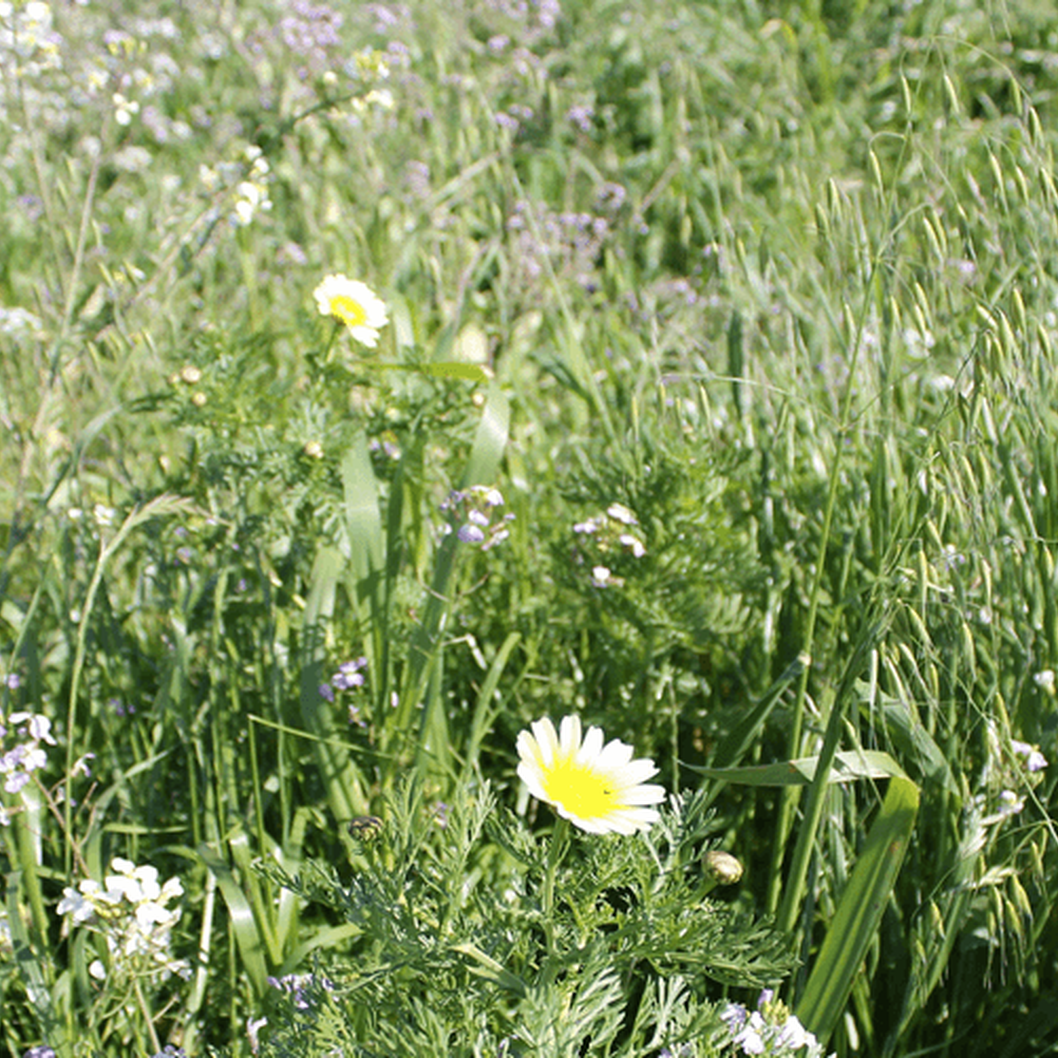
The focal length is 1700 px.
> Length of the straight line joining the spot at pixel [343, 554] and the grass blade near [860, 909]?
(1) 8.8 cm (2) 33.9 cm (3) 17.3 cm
(2) 33.9 cm
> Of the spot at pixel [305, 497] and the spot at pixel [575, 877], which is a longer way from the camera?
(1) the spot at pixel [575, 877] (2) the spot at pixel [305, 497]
(2) the spot at pixel [305, 497]
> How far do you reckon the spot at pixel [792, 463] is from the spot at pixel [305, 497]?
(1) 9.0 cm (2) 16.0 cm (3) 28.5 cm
(3) 28.5 cm
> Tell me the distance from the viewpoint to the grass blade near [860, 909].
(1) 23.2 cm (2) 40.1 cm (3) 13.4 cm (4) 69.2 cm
(4) 69.2 cm
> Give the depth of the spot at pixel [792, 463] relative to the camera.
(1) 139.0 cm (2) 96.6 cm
(2) 96.6 cm
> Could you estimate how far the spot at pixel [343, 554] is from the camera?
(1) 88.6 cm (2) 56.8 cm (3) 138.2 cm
(1) 88.6 cm
